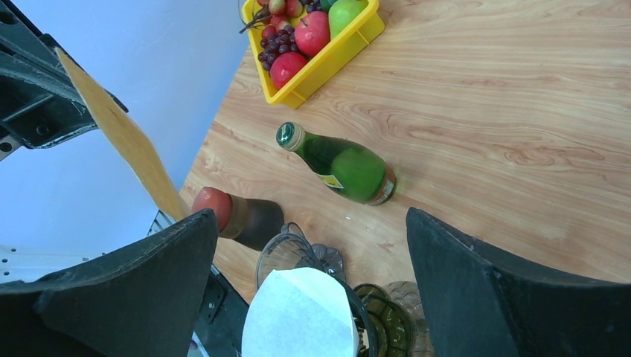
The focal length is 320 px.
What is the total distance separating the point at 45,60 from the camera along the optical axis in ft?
0.552

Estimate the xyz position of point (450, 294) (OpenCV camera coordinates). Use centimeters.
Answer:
(4.4, 3.7, 10.0)

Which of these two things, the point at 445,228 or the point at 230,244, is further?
the point at 230,244

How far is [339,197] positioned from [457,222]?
0.175 m

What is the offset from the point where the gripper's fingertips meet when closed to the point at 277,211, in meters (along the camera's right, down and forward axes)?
(-0.054, 0.042, 0.396)

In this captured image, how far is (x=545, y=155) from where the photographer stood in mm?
330

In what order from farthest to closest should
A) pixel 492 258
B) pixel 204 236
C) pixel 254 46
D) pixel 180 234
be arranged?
pixel 254 46
pixel 204 236
pixel 180 234
pixel 492 258

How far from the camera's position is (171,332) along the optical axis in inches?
4.02

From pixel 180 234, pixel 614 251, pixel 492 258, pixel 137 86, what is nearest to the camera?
pixel 492 258

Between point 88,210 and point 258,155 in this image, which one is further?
point 88,210

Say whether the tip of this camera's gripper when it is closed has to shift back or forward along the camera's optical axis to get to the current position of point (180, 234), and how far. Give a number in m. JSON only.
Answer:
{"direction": "back", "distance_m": 0.040}

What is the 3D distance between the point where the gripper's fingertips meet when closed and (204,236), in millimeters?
43

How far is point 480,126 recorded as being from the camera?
381mm

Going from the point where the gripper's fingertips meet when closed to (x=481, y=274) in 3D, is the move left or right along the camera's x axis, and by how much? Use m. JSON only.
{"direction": "right", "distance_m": 0.050}

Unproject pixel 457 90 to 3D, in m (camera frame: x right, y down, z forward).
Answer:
(0.189, -0.113, 0.415)

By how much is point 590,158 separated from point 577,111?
0.053m

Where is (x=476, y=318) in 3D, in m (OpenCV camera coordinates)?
(0.044, 0.038, 0.085)

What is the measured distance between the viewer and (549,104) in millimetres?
341

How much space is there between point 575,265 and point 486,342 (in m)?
0.288

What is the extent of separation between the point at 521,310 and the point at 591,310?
0.057ft

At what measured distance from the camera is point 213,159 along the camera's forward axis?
0.769 metres

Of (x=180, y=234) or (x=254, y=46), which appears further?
(x=254, y=46)

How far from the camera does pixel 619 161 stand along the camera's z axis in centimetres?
29.0

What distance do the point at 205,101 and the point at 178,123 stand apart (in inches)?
3.56

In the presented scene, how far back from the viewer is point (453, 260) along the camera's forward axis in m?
0.098

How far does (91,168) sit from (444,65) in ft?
2.511

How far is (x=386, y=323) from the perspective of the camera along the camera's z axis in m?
0.279
